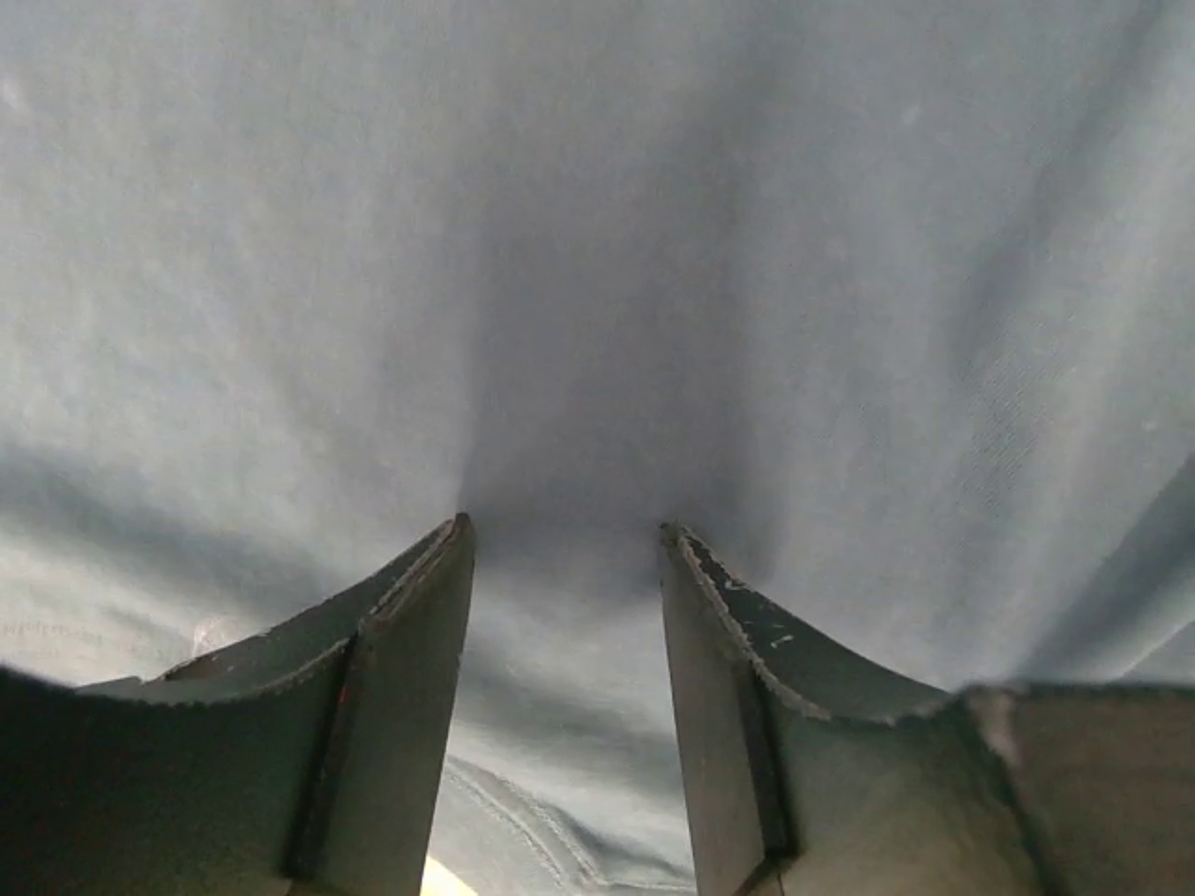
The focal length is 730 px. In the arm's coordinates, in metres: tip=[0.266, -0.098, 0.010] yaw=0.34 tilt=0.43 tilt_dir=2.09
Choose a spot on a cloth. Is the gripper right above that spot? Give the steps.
Cloth: pixel (815, 280)
Going straight down, the gripper lands at: (568, 528)
Offset right in the picture ≈ 0.044 m
Offset up in the picture ≈ 0.052 m
Picture right, in the arm's axes = (cos(yaw), sin(yaw)) = (cos(0.34), sin(0.34)) = (0.943, 0.333)
Picture up, in the arm's axes = (-sin(yaw), cos(yaw)) = (-0.333, 0.943)
Move = offset right × picture right + offset up × picture up = 0.044 × (0.943, 0.333) + 0.052 × (-0.333, 0.943) = (0.024, 0.064) m
New position = tip + move = (0.266, -0.098) + (0.024, 0.064) = (0.290, -0.034) m
Distance to move = √(0.024² + 0.064²) = 0.068 m
Lined up (within 0.02 m)? 0.068 ≥ 0.02, so no
